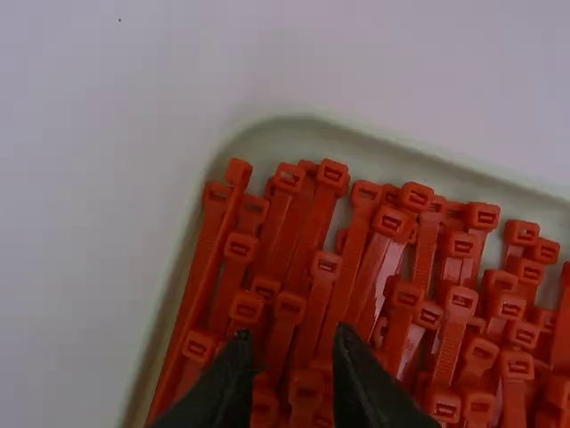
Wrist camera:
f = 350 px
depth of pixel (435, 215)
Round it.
0.11 m
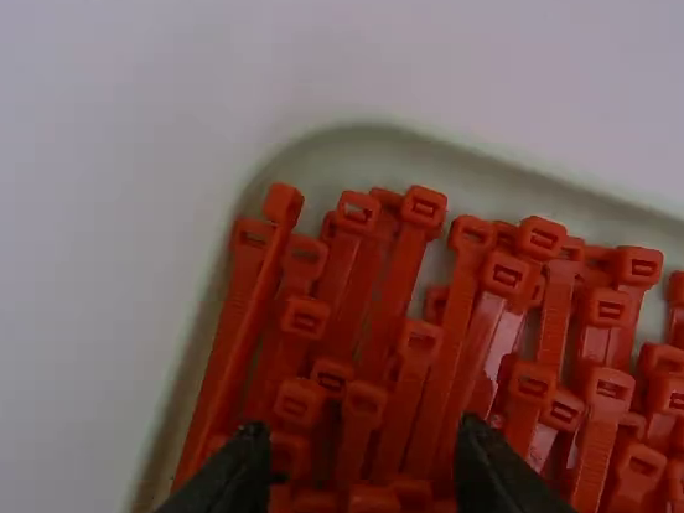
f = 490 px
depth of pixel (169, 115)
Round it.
0.12 m
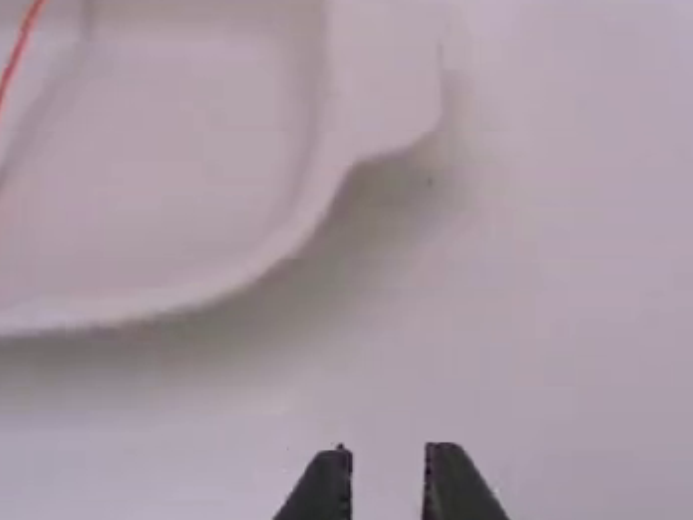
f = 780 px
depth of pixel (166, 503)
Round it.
0.19 m
